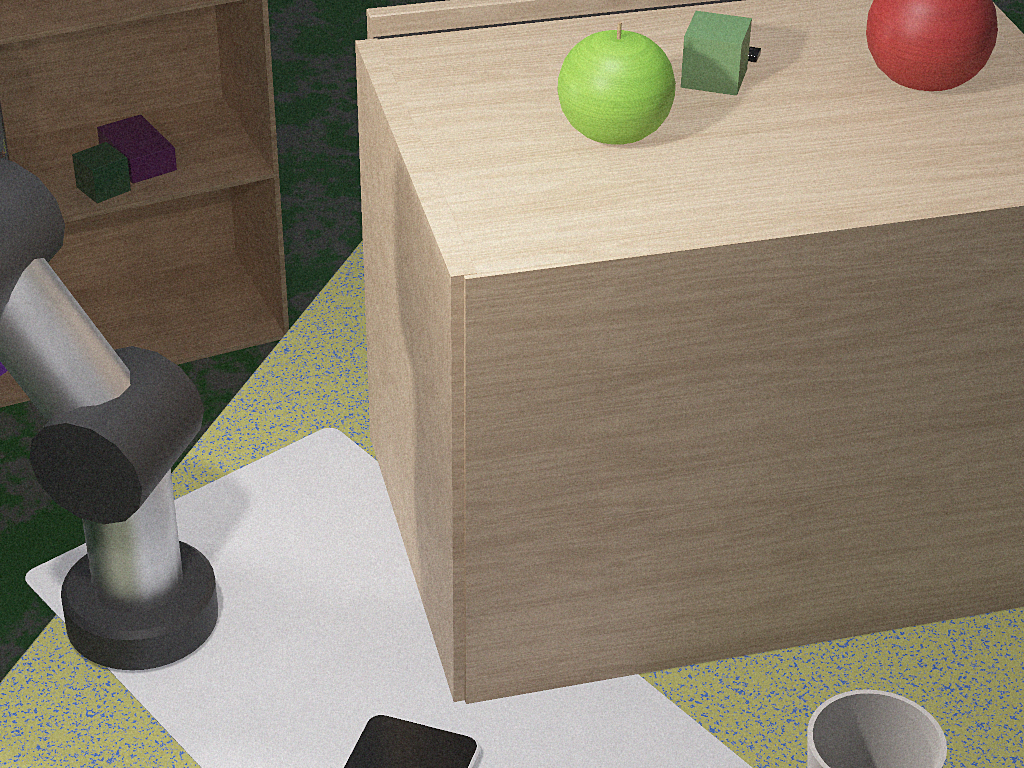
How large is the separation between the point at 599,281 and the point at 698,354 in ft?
0.283

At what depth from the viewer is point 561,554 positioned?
4.080ft

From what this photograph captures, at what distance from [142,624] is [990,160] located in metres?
0.599

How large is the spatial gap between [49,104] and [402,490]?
5.782ft

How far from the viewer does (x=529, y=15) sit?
4.632 ft

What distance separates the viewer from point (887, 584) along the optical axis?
4.371 feet

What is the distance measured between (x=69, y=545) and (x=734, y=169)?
171.5 cm

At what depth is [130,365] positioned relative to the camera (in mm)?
1257

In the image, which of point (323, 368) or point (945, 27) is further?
point (323, 368)

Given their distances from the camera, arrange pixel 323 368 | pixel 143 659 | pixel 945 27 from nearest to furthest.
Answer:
1. pixel 945 27
2. pixel 143 659
3. pixel 323 368

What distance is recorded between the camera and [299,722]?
50.66 inches

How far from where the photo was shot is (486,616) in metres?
1.259

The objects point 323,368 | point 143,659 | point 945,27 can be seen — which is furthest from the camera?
point 323,368

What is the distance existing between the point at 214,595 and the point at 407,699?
147 millimetres

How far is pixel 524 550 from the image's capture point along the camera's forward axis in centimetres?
123.4

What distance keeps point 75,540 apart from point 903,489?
1669 millimetres

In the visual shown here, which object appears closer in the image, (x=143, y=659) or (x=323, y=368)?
(x=143, y=659)

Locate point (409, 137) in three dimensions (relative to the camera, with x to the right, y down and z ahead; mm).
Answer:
(-61, -147, 1221)

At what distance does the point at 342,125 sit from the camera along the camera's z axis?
3606mm

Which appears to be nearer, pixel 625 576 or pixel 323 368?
pixel 625 576

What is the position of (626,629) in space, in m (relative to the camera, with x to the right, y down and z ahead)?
(0.072, 0.155, 1.297)

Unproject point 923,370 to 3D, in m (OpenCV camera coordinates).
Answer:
(0.247, -0.008, 1.227)

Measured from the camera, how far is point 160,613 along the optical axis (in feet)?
4.309
